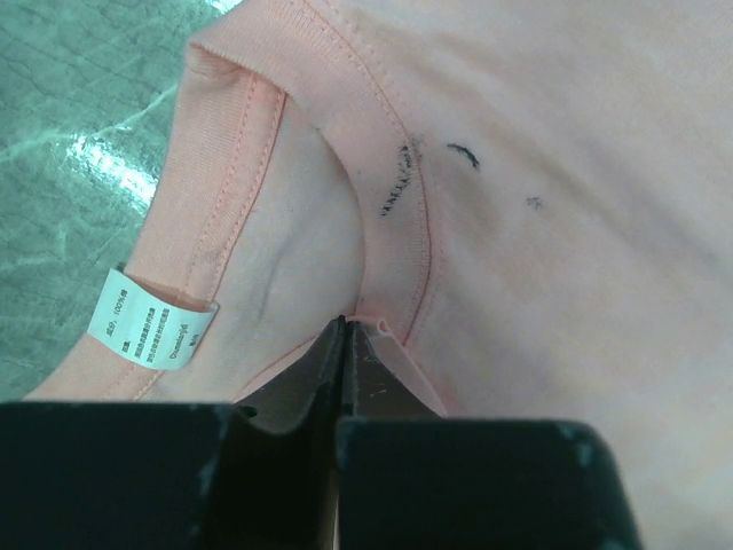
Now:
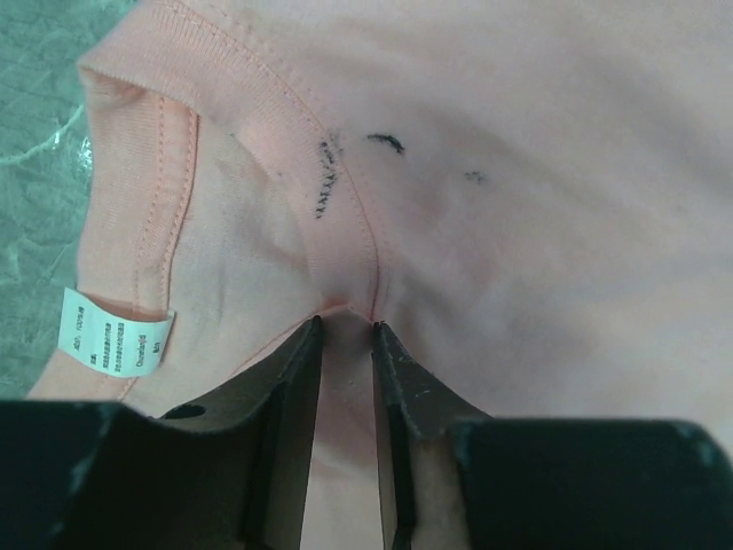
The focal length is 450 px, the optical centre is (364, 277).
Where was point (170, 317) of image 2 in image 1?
[213, 310]
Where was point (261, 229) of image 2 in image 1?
[321, 233]
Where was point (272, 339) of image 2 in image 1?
[311, 345]
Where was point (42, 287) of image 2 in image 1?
[86, 269]
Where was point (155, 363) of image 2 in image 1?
[187, 357]
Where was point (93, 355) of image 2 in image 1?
[126, 342]
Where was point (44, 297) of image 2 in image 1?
[85, 279]
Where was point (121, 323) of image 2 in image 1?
[167, 309]
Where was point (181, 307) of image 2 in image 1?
[226, 300]
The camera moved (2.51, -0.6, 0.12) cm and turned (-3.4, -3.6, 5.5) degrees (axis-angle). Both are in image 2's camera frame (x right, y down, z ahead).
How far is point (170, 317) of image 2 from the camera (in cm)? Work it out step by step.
Same point in image 1: (213, 310)
Lens distortion: small
Corrected for the turn = (213, 310) rotated by (3.4, 3.6, -5.5) degrees = (247, 296)
Disparity in x = 247 - 170 = 77 px
Pixels from centre = 247 - 364 = -117 px
Depth = (focal length * move right - pixels from centre * move ahead) / disparity = (450 * 2.51 - (-117) * 0.12) / 77 = (1129.5 - (-14.04)) / 77 = 1143.54 / 77 = 14.9 cm
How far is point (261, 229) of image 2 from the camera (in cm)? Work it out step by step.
Same point in image 1: (321, 233)
Lens distortion: small
Corrected for the turn = (321, 233) rotated by (3.4, 3.6, -5.5) degrees = (344, 209)
Disparity in x = 344 - 261 = 83 px
Pixels from centre = 344 - 364 = -20 px
Depth = (focal length * move right - pixels from centre * move ahead) / disparity = (450 * 2.51 - (-20) * 0.12) / 83 = (1129.5 - (-2.4)) / 83 = 1131.9 / 83 = 13.6 cm
